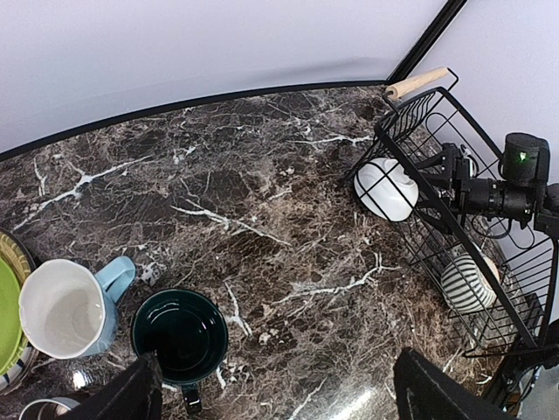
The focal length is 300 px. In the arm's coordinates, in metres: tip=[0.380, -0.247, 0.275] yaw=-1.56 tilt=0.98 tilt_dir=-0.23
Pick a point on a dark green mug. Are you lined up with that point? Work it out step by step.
Dark green mug: pixel (177, 324)
Where the gripper would land if lowered vertically: (212, 367)
Error right in the picture ≈ -0.032 m
Error up in the picture ≈ 0.046 m
Picture right, in the arm's axes = (cos(yaw), sin(yaw)) = (cos(-1.56), sin(-1.56)) = (0.011, -1.000)
Picture up, in the arm's axes = (-sin(yaw), cos(yaw)) = (1.000, 0.011)
Move = error right × picture right + error up × picture up = -0.032 × (0.011, -1.000) + 0.046 × (1.000, 0.011) = (0.046, 0.033) m
New position = tip + move = (0.380, -0.247) + (0.046, 0.033) = (0.426, -0.214) m
Distance to move = √(0.046² + 0.033²) = 0.057 m
Lined up (within 0.02 m)? 0.057 ≥ 0.02, so no
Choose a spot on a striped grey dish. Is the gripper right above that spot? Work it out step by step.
Striped grey dish: pixel (468, 293)
Where the gripper would land if lowered vertically: (212, 367)
Error right in the picture ≈ 0.374 m
Error up in the picture ≈ 0.077 m
Picture right, in the arm's axes = (cos(yaw), sin(yaw)) = (cos(-1.56), sin(-1.56)) = (0.011, -1.000)
Picture up, in the arm's axes = (-sin(yaw), cos(yaw)) = (1.000, 0.011)
Move = error right × picture right + error up × picture up = 0.374 × (0.011, -1.000) + 0.077 × (1.000, 0.011) = (0.081, -0.373) m
New position = tip + move = (0.380, -0.247) + (0.081, -0.373) = (0.461, -0.620) m
Distance to move = √(0.081² + (-0.373)²) = 0.382 m
Lined up (within 0.02 m)? 0.382 ≥ 0.02, so no
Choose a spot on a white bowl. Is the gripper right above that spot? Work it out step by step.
White bowl: pixel (389, 196)
Where the gripper would land if lowered vertically: (212, 367)
Error right in the picture ≈ 0.243 m
Error up in the picture ≈ 0.228 m
Picture right, in the arm's axes = (cos(yaw), sin(yaw)) = (cos(-1.56), sin(-1.56)) = (0.011, -1.000)
Picture up, in the arm's axes = (-sin(yaw), cos(yaw)) = (1.000, 0.011)
Move = error right × picture right + error up × picture up = 0.243 × (0.011, -1.000) + 0.228 × (1.000, 0.011) = (0.231, -0.240) m
New position = tip + move = (0.380, -0.247) + (0.231, -0.240) = (0.611, -0.487) m
Distance to move = √(0.231² + (-0.240)²) = 0.333 m
Lined up (within 0.02 m)? 0.333 ≥ 0.02, so no
